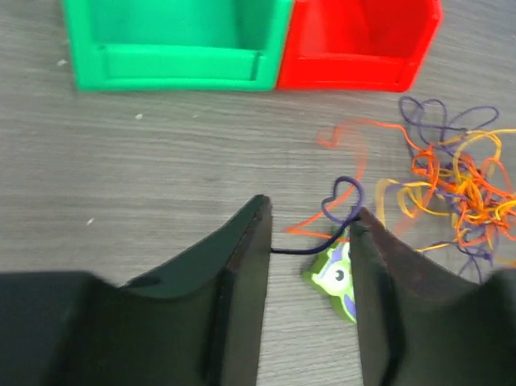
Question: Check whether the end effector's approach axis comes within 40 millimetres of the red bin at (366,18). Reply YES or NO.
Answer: NO

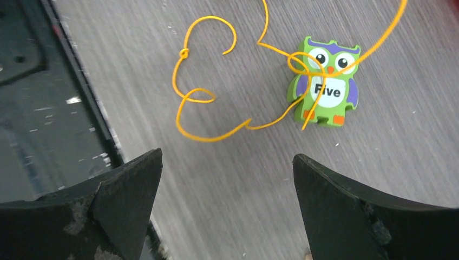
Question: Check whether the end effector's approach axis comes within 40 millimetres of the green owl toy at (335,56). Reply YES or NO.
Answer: NO

